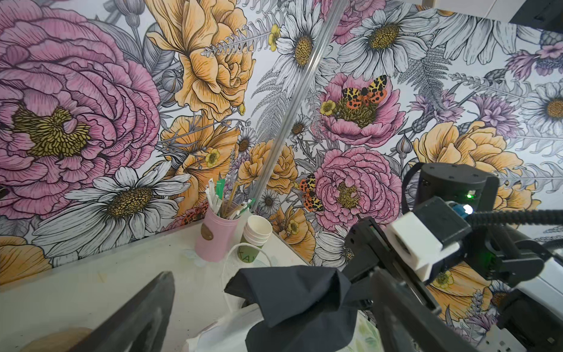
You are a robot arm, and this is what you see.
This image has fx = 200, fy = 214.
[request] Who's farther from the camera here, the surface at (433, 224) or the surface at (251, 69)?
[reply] the surface at (251, 69)
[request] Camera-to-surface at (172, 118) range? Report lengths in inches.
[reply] 19.7 inches
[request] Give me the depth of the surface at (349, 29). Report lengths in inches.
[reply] 30.4 inches
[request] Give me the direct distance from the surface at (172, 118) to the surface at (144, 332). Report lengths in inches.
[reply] 20.4 inches
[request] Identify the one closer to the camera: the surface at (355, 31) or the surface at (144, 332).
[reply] the surface at (144, 332)
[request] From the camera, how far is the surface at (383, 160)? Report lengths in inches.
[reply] 29.8 inches
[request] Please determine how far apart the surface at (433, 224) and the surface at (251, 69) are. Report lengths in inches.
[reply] 24.4 inches
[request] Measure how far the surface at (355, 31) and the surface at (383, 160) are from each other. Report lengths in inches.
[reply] 18.3 inches
